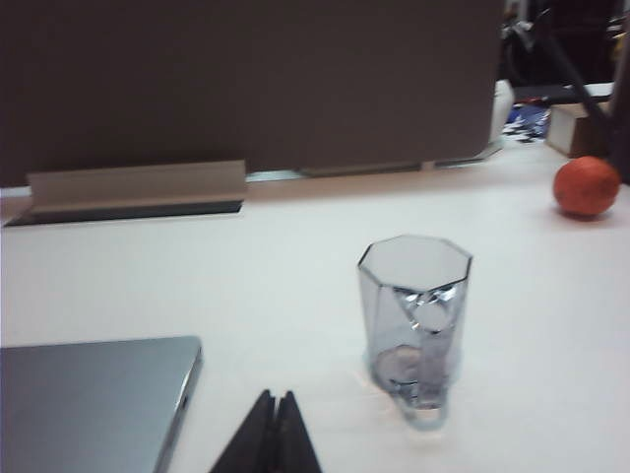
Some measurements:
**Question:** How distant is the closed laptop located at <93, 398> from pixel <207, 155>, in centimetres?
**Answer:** approximately 49.9 cm

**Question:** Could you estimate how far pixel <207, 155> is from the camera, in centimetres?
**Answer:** approximately 76.2 cm

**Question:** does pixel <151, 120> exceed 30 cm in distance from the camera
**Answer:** yes

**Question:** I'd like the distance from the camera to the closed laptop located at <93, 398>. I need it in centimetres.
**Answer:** approximately 33.6 cm

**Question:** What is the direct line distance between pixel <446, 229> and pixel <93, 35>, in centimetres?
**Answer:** approximately 58.7 cm

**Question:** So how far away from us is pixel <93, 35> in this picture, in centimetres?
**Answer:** approximately 67.0 cm

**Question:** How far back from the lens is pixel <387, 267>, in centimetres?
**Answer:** approximately 35.3 cm

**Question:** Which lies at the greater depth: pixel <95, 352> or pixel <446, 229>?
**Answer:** pixel <446, 229>

